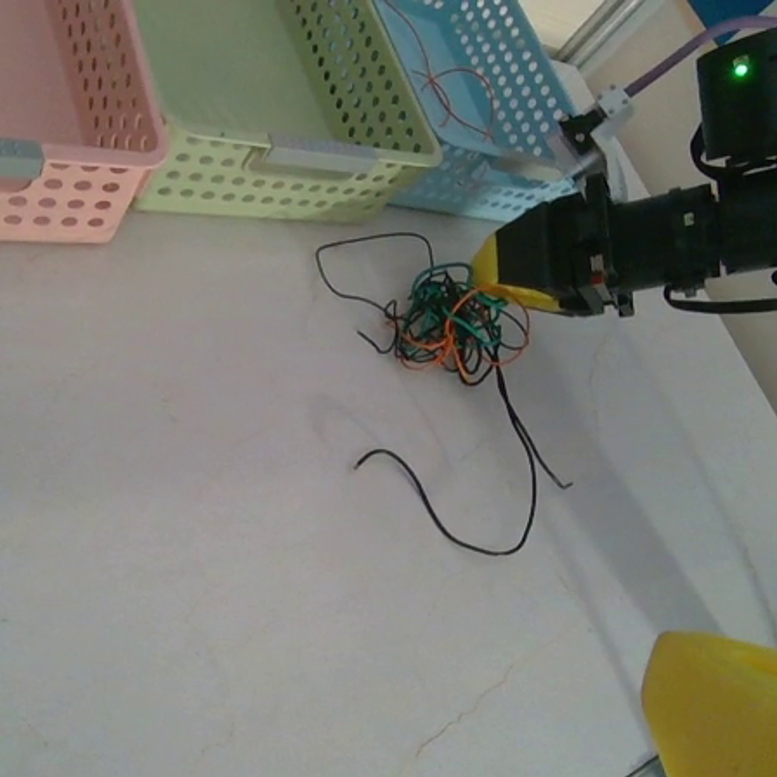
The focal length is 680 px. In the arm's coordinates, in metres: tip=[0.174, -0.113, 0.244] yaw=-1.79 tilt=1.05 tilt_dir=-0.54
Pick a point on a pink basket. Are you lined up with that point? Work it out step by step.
Pink basket: at (49, 73)
Spot straight below the gripper: (26, 756)
Offset right in the image ~ -0.057 m (measured parallel to the ground, though from here the point appears right of the landing spot)
Offset up in the image ~ 0.386 m
Image right, in the arm's axes = (cos(yaw), sin(yaw)) = (cos(-1.79), sin(-1.79)) = (-0.217, -0.976)
Image up, in the arm's axes = (-sin(yaw), cos(yaw)) = (0.976, -0.217)
Move = offset right * image right + offset up * image up = -0.057 * (-0.217, -0.976) + 0.386 * (0.976, -0.217) = (0.389, -0.028) m
Target = tip + move = (0.174, -0.113) + (0.389, -0.028) = (0.563, -0.141) m
Distance to move = sqrt(0.389**2 + (-0.028)**2) = 0.390 m
Lined up (within 0.02 m)? 0.390 >= 0.02, so no
